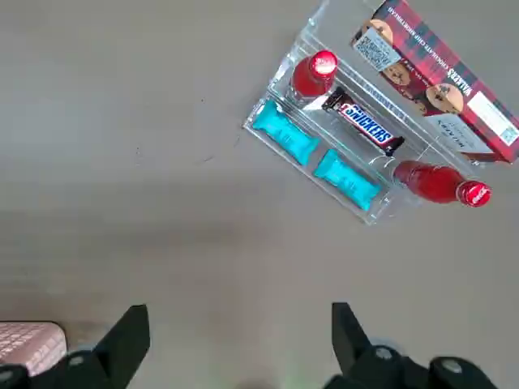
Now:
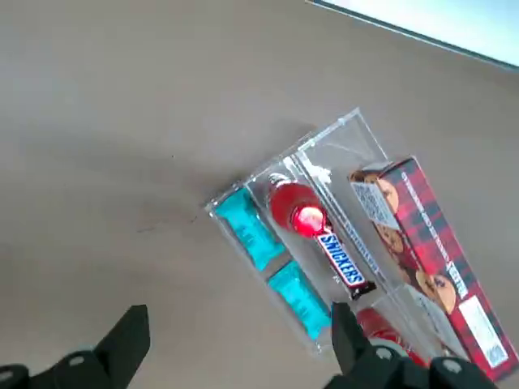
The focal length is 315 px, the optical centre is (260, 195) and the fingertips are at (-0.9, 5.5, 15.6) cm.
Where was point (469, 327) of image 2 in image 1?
[481, 118]
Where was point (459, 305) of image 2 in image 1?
[467, 103]
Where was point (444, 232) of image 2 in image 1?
[439, 47]
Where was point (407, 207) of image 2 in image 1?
[401, 35]
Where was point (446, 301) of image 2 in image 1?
[455, 102]
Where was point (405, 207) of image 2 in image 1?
[399, 36]
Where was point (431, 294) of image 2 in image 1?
[442, 106]
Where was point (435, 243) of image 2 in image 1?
[433, 57]
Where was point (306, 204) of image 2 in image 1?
[318, 58]
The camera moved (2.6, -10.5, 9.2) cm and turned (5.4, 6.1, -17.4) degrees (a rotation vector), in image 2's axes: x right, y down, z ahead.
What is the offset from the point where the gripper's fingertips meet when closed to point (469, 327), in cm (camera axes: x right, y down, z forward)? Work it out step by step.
Match in image 1: (481, 118)
Lens distortion: small
Corrected for the turn = (481, 118) rotated by (-5.4, -6.1, 17.4) degrees = (440, 212)
Shift in y = 212 - 327 = -115 px
Pixels from centre = 212 - 195 = 17 px
Depth = (focal length · move down - pixels from centre · move ahead) / shift = (315 · (-10.5) - 17 · 9.2) / (-115) = (-3307.5 - 156.4) / (-115) = -3463.9 / (-115) = 30.1 cm
Right of the camera ≈ 20.2 cm
Down from the camera ≈ 12.7 cm
From the fingertips = (right, down, depth) - fingertips = (20.2, 12.7, 30.1) - (-0.9, 5.5, 15.6) = (21.1, 7.2, 14.5) cm
If I closed now, would that point be between the fingertips? no
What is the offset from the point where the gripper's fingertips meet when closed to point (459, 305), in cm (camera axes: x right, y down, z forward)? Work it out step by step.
Match in image 1: (467, 103)
Lens distortion: small
Corrected for the turn = (467, 103) rotated by (-5.4, -6.1, 17.4) degrees = (432, 194)
Shift in y = 194 - 305 = -111 px
Pixels from centre = 194 - 195 = -1 px
Depth = (focal length · move down - pixels from centre · move ahead) / shift = (315 · (-10.5) - (-1) · 9.2) / (-111) = (-3307.5 - (-9.2)) / (-111) = -3298.3 / (-111) = 29.7 cm
Right of the camera ≈ 19.0 cm
Down from the camera ≈ 10.5 cm
From the fingertips = (right, down, depth) - fingertips = (19.0, 10.5, 29.7) - (-0.9, 5.5, 15.6) = (19.9, 5.0, 14.1) cm
If I closed now, would that point be between the fingertips? no
